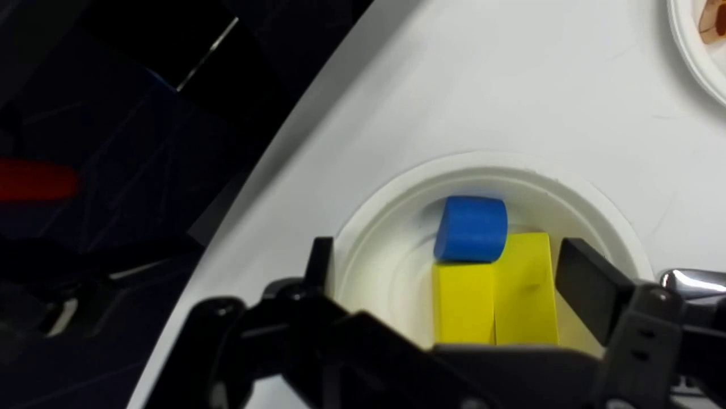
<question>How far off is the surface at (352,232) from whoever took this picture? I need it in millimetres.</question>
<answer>187</answer>
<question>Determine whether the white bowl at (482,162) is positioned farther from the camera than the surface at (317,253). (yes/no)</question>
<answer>Yes</answer>
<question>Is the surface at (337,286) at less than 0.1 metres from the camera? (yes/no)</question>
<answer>No</answer>
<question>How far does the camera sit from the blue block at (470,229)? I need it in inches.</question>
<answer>8.1</answer>
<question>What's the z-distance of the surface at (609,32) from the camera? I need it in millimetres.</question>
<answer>237</answer>
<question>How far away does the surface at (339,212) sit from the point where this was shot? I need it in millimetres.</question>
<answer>232</answer>
